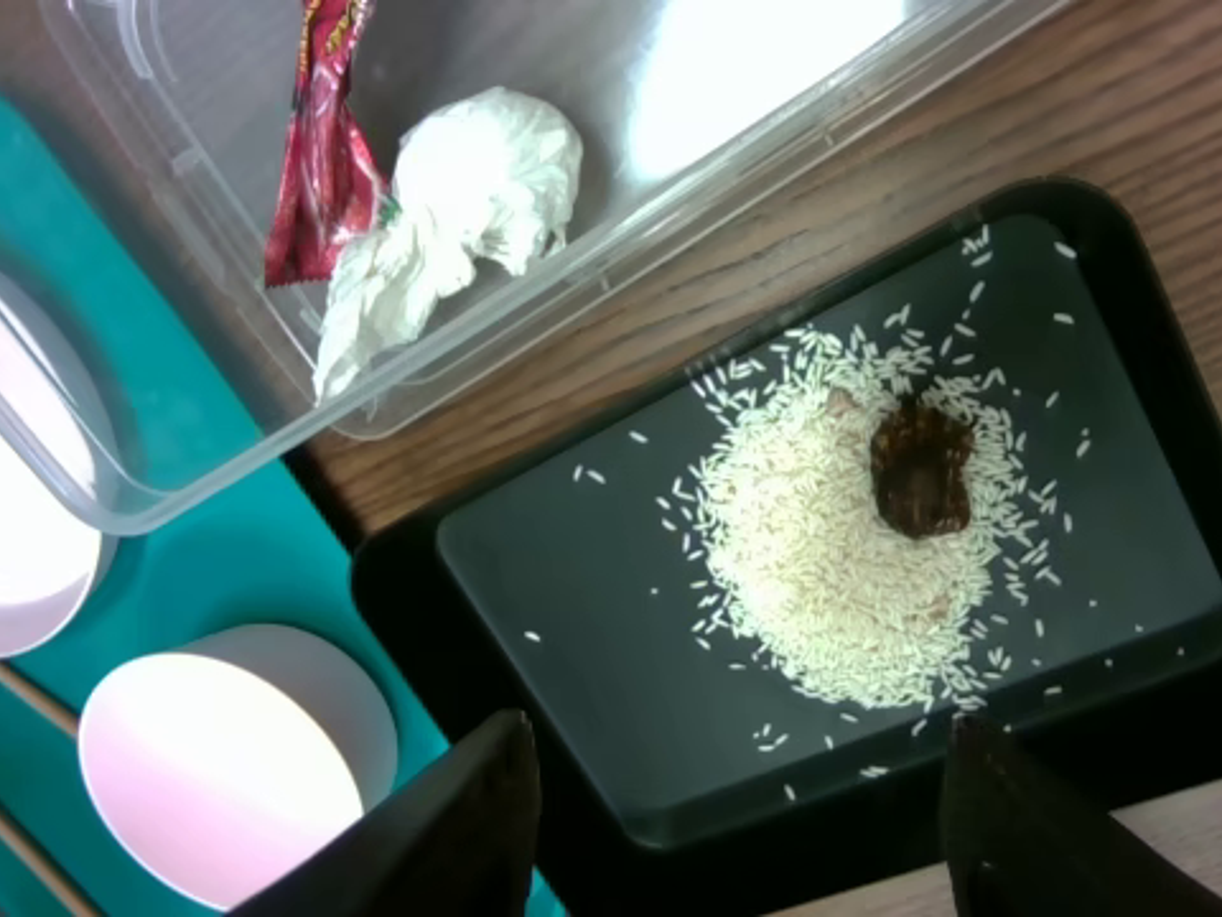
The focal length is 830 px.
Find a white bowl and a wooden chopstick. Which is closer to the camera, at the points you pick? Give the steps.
White bowl: pixel (238, 742), depth ≈ 31.1 cm
Wooden chopstick: pixel (16, 839), depth ≈ 41.6 cm
Depths: 31.1 < 41.6
Closer to the camera: white bowl
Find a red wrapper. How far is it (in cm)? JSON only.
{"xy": [332, 187], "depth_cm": 25.2}
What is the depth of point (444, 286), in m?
0.254
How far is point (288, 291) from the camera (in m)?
0.293
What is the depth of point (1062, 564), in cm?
27.5
